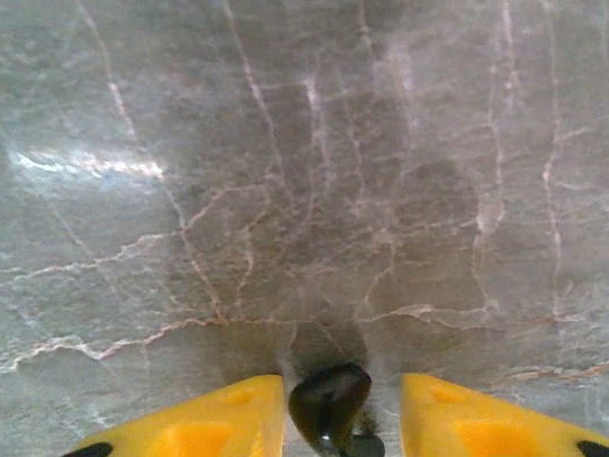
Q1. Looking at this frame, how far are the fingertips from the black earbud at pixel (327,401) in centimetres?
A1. 1.0 cm

